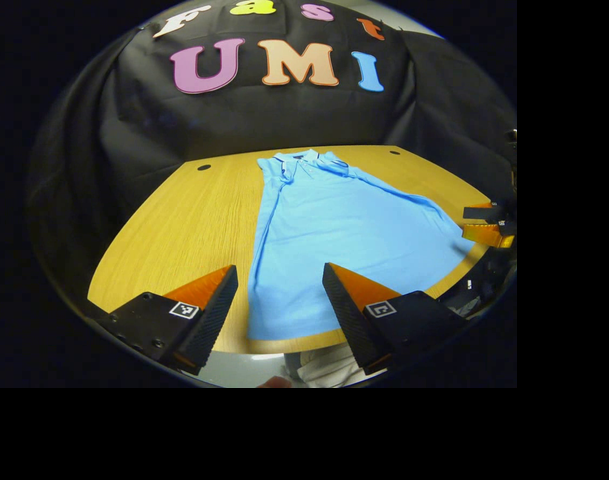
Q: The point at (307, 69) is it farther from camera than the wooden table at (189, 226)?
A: yes
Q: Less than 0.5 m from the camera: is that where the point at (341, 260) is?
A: yes
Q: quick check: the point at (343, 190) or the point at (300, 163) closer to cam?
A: point at (343, 190)
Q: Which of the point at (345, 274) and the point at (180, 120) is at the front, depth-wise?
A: point at (345, 274)
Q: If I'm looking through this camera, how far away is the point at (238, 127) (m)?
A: 0.673
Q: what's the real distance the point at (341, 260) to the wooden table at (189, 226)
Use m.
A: 0.277
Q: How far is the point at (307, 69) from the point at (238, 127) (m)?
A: 0.421
